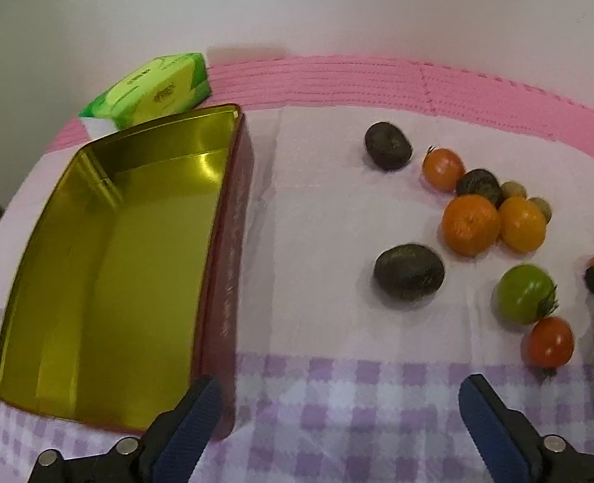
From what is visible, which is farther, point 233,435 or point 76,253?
point 76,253

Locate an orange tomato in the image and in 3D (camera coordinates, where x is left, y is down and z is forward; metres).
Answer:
(443,169), at (-0.103, -0.055, 0.211)

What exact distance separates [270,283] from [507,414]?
6.06 inches

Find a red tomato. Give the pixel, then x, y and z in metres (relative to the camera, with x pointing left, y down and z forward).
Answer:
(550, 342), at (-0.136, 0.050, 0.127)

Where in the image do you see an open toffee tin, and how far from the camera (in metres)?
[106,269], 0.224 metres

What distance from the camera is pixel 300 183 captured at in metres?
0.247

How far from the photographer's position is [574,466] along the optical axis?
3.9cm

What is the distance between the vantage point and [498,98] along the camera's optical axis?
0.316 metres

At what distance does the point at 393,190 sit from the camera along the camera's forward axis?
9.17 inches

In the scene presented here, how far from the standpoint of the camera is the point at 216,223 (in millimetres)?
168

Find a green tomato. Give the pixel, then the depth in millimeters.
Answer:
(525,292), 142 millimeters

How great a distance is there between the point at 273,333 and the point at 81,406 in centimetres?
15.1

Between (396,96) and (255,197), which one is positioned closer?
(255,197)

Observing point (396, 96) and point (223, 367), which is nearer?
point (223, 367)

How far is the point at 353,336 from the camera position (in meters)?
0.171

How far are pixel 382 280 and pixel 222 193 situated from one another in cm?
10.2

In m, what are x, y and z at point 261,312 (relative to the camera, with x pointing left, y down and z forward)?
(0.021, 0.042, 0.188)

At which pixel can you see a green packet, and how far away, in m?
[157,87], 0.291 m

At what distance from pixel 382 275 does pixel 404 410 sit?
0.242 ft

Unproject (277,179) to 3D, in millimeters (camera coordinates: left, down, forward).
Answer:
(17, -50, 253)

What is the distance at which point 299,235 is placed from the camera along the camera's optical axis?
21.8 cm

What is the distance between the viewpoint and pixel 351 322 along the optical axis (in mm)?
176
